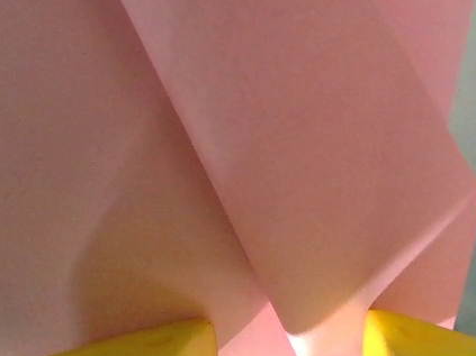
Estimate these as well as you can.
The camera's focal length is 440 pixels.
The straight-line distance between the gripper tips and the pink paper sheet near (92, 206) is 4.9 cm.
